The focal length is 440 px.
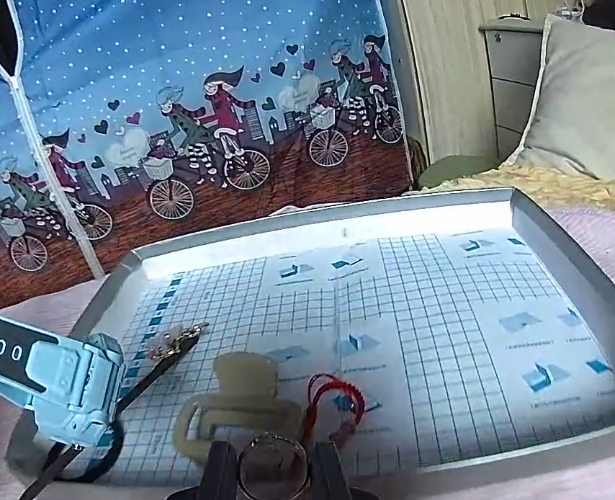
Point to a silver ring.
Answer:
(272, 468)

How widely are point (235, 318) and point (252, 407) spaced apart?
12.5cm

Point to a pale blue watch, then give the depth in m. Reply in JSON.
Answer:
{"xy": [68, 388], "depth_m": 0.150}

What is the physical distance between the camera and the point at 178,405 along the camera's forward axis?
0.800 feet

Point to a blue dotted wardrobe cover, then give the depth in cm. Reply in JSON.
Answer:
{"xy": [148, 42], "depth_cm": 76.7}

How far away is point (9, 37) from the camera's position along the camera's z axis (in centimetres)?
71.3

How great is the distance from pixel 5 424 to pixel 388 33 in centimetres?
103.4

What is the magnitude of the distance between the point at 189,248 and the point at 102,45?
24.52 inches

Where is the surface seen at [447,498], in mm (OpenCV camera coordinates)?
(63, 103, 162)

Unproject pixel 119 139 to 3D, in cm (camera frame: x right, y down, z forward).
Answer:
(-37.4, -24.1, 83.3)

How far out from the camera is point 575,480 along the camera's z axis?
151 millimetres

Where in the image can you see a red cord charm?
(338, 406)

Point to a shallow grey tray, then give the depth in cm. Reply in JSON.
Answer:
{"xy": [595, 282], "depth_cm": 23.2}

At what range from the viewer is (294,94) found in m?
0.89

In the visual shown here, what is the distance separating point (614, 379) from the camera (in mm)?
194

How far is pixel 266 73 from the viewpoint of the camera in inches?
33.62

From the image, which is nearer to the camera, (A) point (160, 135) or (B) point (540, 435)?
(B) point (540, 435)

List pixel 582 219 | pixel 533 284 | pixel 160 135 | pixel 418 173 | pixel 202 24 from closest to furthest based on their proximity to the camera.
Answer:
pixel 533 284 < pixel 582 219 < pixel 202 24 < pixel 160 135 < pixel 418 173

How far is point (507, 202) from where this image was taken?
35.4cm

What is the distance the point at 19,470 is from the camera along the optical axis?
18.1cm

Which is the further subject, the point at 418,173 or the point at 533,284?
the point at 418,173

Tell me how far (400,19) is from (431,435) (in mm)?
996
